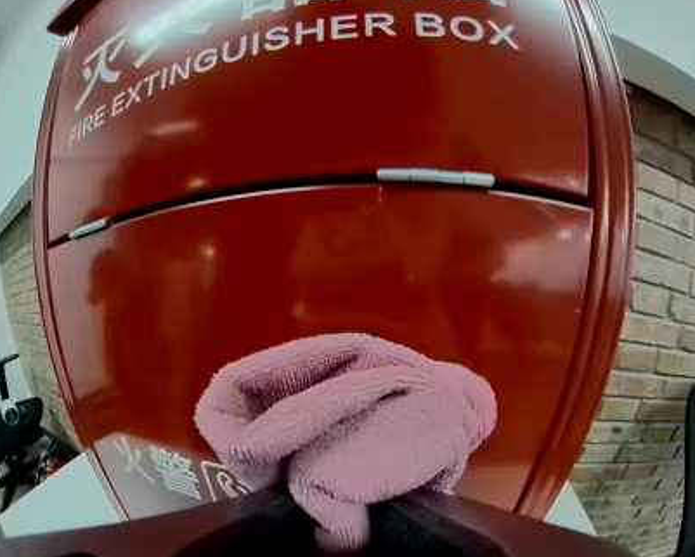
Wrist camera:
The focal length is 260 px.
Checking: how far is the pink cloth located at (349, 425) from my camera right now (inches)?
2.8 inches
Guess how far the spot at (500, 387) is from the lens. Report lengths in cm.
8.1 centimetres
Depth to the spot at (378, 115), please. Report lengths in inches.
3.3 inches
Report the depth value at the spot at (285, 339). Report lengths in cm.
9.3 centimetres
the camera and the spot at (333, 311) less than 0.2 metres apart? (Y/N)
Y
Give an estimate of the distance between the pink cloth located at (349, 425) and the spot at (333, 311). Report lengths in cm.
3.9 centimetres
